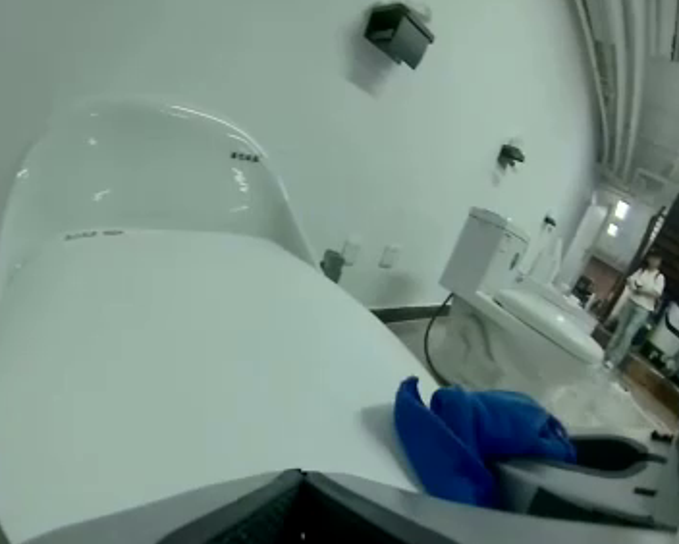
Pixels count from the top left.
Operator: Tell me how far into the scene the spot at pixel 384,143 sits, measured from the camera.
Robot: About 0.992 metres.
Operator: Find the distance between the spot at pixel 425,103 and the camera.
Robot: About 1.032 metres.
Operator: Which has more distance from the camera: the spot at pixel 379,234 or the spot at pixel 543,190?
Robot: The spot at pixel 543,190.
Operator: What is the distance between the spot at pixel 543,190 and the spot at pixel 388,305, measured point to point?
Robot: About 2.037 metres.
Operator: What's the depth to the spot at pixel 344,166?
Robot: About 0.922 metres.
